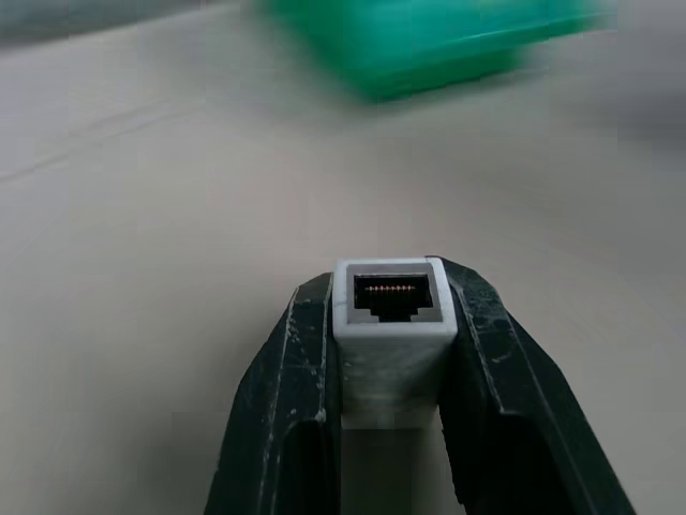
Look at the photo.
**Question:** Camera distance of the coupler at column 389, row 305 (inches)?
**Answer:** Estimated at 3.0 inches.

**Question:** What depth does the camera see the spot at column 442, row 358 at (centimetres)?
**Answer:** Close to 7.3 centimetres.

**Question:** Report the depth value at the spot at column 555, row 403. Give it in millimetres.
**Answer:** The depth is 58 millimetres.

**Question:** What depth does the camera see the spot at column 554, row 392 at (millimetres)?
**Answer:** About 59 millimetres from the camera.

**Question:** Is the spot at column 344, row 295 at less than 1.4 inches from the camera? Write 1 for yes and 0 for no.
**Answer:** 0

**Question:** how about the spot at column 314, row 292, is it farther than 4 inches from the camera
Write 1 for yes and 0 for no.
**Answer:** 0

